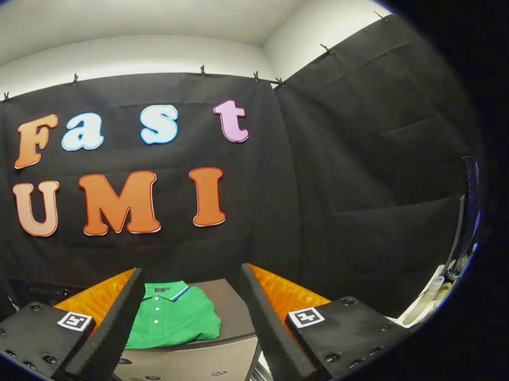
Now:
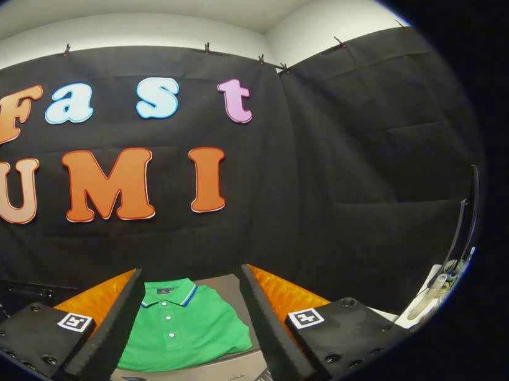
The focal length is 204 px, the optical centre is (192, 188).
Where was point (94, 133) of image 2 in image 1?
[106, 159]
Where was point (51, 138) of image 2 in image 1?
[68, 162]
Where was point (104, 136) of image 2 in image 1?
[114, 161]
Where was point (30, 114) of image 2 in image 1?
[48, 141]
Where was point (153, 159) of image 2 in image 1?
[157, 180]
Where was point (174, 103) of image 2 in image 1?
[175, 128]
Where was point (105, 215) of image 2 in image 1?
[117, 229]
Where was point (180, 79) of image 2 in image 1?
[179, 105]
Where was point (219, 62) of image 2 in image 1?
[215, 85]
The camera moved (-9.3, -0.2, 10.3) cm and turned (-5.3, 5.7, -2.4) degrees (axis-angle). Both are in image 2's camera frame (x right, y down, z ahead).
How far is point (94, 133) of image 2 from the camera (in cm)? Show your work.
In image 1: (106, 159)
Lens distortion: too large to triangulate
Estimated depth: about 80.2 cm
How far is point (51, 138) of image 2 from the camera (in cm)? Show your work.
In image 1: (68, 162)
Lens distortion: too large to triangulate
Estimated depth: about 74.1 cm
